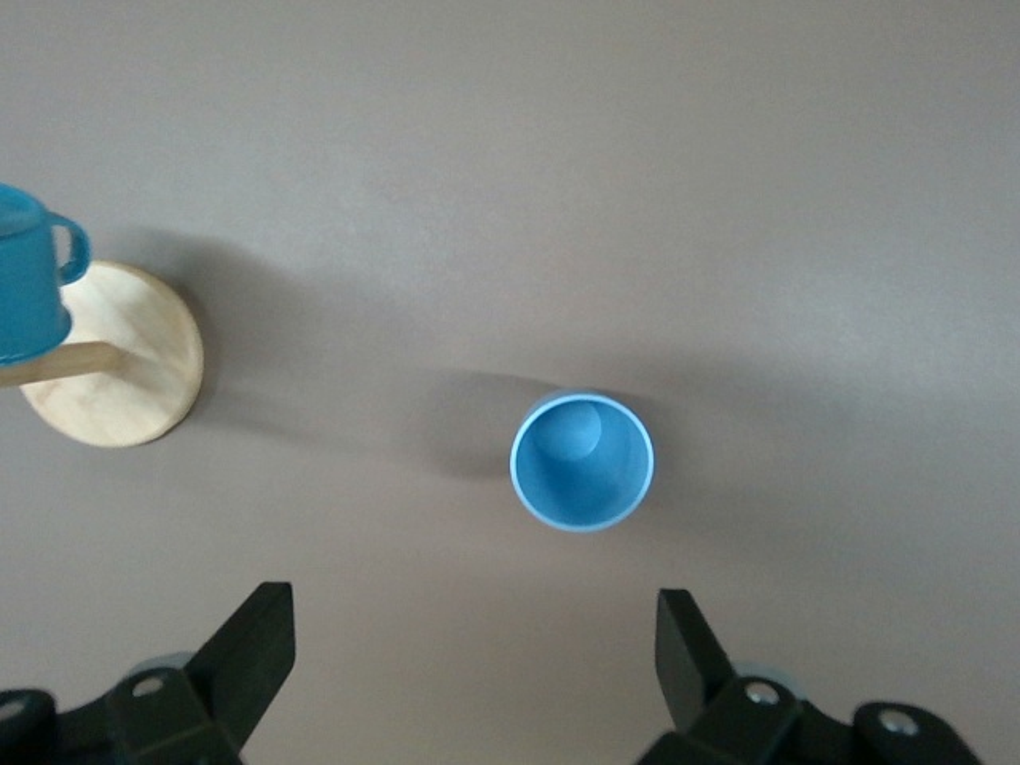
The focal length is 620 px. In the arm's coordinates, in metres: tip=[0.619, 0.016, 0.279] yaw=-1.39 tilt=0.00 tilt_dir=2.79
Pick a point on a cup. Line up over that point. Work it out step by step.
Cup: pixel (34, 314)
Spot straight below the gripper: (502, 438)
Gap right in the image ≈ -0.234 m
Gap up in the image ≈ 0.092 m
Image right, in the arm's axes = (cos(yaw), sin(yaw)) = (cos(-1.39), sin(-1.39)) = (0.180, -0.984)
Image up, in the arm's axes = (-sin(yaw), cos(yaw)) = (0.984, 0.180)
Move = gap right × image right + gap up × image up = -0.234 × (0.180, -0.984) + 0.092 × (0.984, 0.180) = (0.048, 0.247) m
Goal = tip + move = (0.619, 0.016) + (0.048, 0.247) = (0.667, 0.263) m
Distance to move = √(0.048² + 0.247²) = 0.252 m
Already lined up (within 0.02 m)? 0.252 ≥ 0.02, so no
